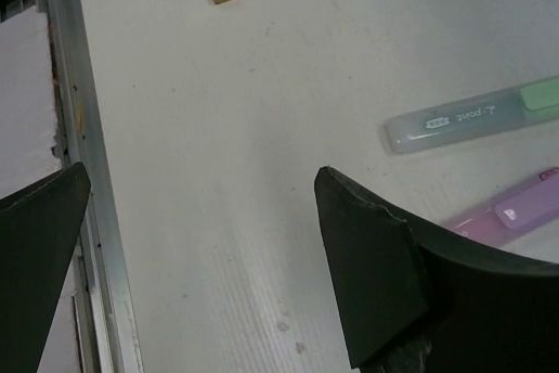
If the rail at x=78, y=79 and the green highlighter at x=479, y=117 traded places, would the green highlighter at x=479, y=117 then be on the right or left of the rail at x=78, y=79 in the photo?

left

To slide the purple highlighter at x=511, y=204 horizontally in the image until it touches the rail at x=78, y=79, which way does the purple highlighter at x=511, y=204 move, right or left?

left

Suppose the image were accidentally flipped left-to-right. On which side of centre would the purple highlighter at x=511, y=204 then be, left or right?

left

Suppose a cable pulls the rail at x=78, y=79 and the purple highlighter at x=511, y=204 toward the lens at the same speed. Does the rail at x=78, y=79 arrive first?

no

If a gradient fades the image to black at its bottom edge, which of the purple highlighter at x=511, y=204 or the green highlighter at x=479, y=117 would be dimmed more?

the purple highlighter

